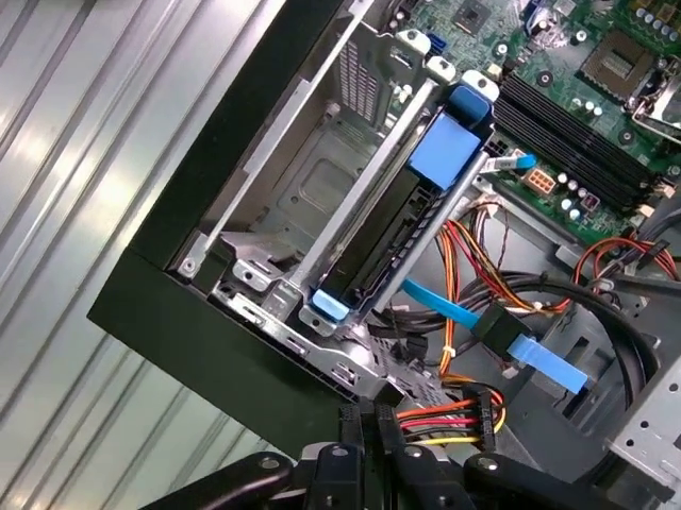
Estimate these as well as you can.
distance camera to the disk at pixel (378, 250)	18.7 cm.
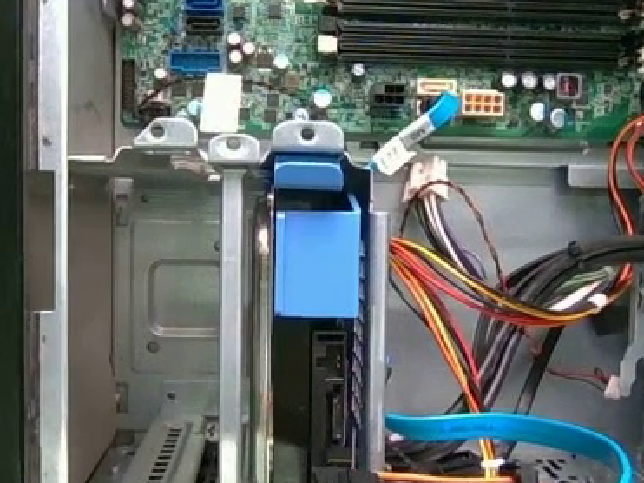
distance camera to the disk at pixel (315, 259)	16.9 cm.
